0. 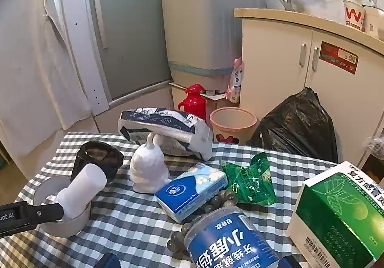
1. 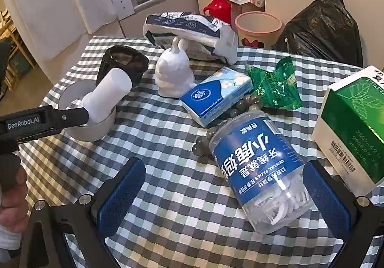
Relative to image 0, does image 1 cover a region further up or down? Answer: Down.
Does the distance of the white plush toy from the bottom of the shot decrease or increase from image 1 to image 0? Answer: Decrease.
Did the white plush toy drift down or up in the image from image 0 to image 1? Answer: Up.
